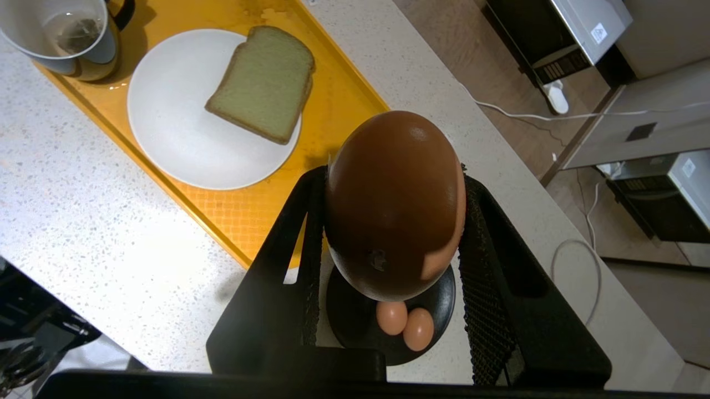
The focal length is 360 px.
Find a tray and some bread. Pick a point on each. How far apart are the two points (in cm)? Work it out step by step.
Tray: at (244, 213), depth ≈ 45.6 cm
Bread: at (264, 82), depth ≈ 43.6 cm
Offset in the image plane ≈ 16.1 cm
Depth offset = 45.6 − 43.6 = 2.0 cm
Total distance = √(offset in the image plane² + depth offset²) = √(16.1² + 2.0²) = 16.2 cm
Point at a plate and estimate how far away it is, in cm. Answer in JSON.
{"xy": [177, 128], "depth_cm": 43.6}
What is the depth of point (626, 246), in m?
1.607
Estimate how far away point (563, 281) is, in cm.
58.0
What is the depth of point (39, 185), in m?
0.397
